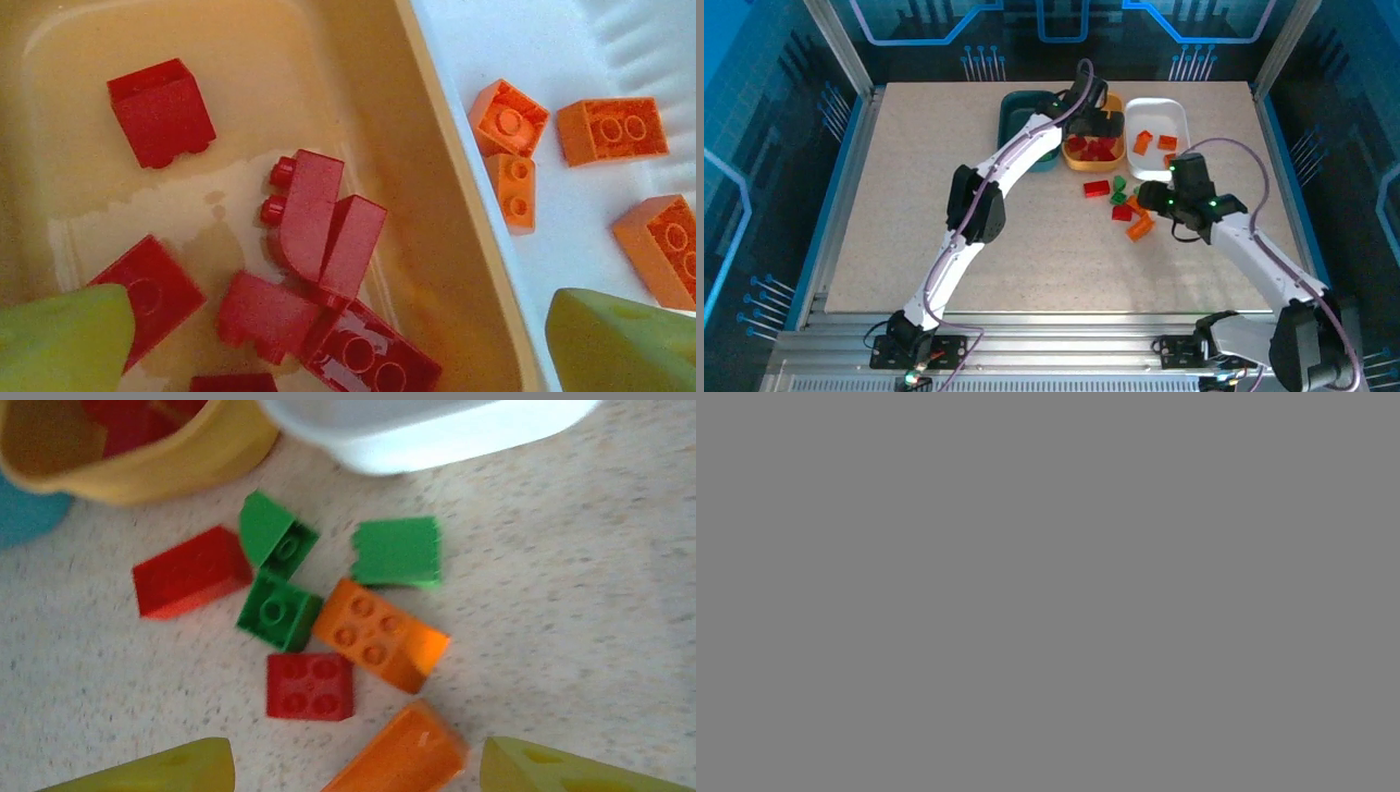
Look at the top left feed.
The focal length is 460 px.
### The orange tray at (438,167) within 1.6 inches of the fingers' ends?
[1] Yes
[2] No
2

